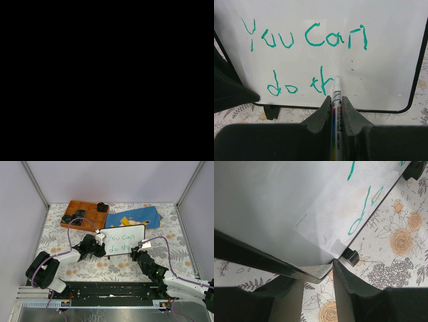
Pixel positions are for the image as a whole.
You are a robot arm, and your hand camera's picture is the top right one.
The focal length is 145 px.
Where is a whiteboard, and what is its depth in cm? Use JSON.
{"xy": [386, 60], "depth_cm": 20.3}
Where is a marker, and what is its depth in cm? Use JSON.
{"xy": [337, 90], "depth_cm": 16.4}
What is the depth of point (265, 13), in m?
0.19
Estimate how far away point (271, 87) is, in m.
0.26
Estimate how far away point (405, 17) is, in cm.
17.1
